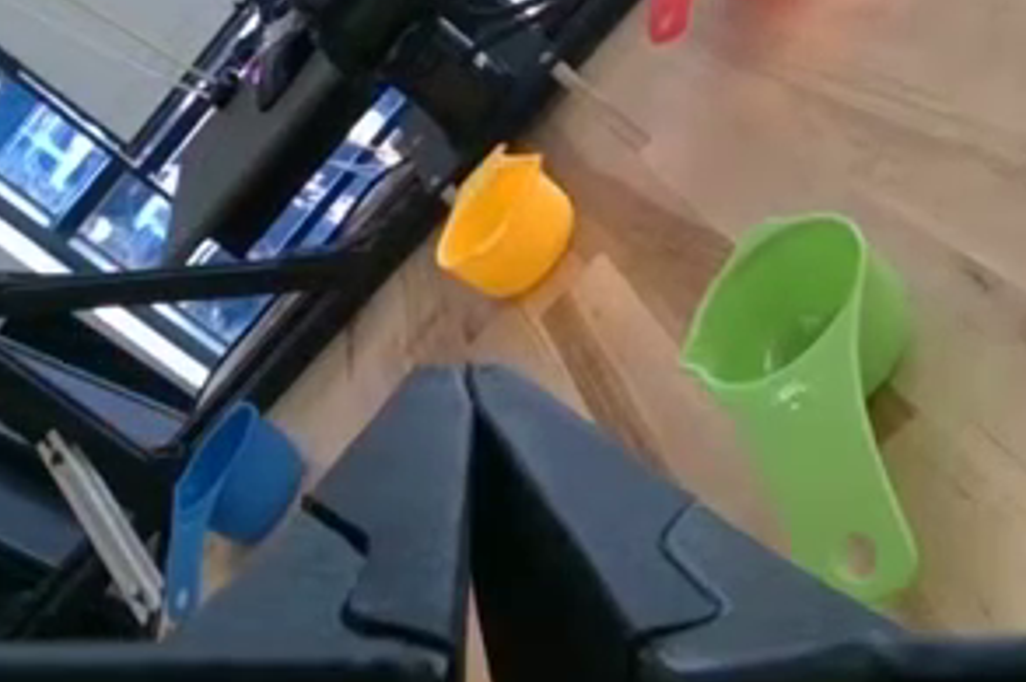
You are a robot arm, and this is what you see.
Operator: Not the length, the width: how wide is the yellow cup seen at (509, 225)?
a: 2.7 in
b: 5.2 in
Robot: a
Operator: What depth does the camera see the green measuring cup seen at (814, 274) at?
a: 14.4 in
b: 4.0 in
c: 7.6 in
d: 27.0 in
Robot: a
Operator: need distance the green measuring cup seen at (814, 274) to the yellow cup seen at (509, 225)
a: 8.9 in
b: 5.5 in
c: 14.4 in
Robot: a
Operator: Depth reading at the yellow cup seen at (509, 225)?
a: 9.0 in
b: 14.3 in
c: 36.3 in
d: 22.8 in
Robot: d
